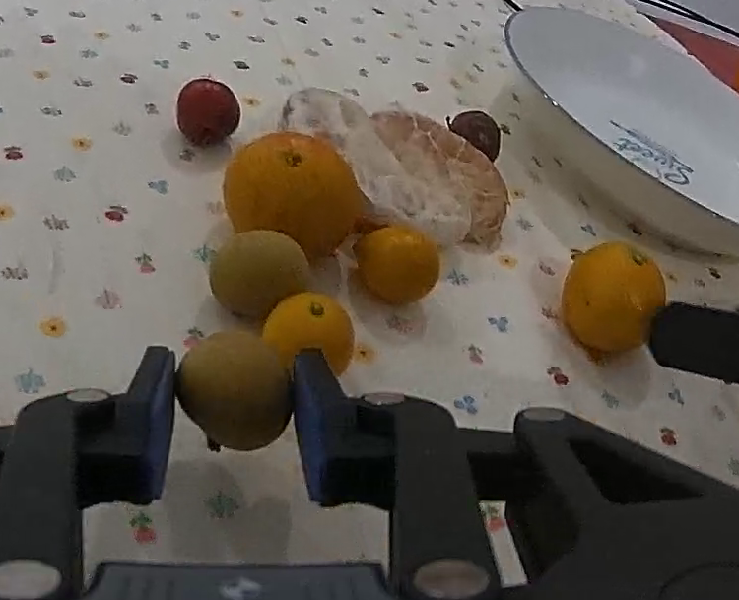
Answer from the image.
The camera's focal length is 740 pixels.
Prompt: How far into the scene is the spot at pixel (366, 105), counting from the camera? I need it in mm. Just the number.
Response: 324

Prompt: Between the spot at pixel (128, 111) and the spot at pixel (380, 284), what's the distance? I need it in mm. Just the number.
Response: 121

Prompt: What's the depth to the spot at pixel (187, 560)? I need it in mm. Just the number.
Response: 154

